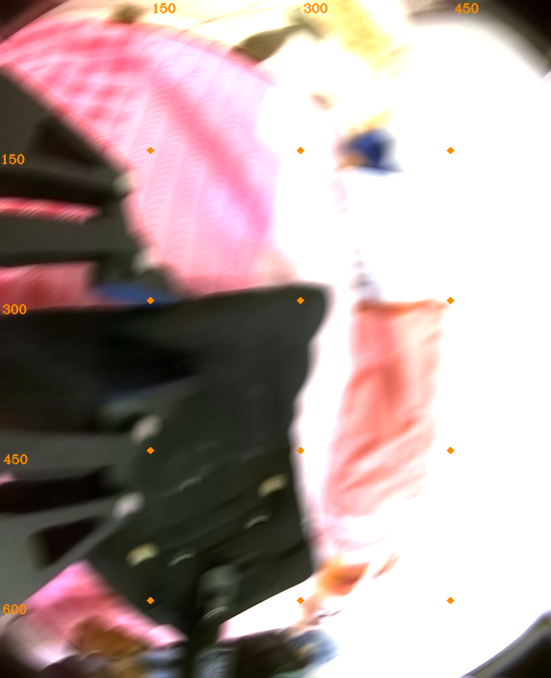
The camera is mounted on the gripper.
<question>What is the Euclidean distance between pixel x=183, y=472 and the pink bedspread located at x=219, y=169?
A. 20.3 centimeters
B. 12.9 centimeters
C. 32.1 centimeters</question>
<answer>A</answer>
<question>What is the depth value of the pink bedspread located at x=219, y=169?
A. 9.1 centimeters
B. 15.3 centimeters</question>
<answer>B</answer>
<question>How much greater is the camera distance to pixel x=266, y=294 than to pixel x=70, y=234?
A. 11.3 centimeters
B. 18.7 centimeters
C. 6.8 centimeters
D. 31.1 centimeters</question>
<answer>A</answer>
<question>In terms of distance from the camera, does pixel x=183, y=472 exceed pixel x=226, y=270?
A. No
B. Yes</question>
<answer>A</answer>
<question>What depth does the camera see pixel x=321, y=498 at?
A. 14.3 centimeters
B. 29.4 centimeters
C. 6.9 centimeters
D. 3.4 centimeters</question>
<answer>B</answer>
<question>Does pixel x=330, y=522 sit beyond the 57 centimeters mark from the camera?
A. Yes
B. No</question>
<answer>B</answer>
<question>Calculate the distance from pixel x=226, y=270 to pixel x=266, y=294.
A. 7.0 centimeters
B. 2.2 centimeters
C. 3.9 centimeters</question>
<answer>C</answer>
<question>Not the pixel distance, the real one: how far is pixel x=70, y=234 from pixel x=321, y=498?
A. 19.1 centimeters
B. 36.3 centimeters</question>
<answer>B</answer>
